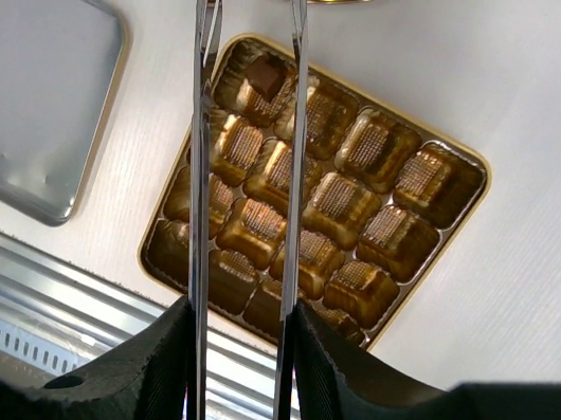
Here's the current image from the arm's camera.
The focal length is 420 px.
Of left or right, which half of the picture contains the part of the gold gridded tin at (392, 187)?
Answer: right
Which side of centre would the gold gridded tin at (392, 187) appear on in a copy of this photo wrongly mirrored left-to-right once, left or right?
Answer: left
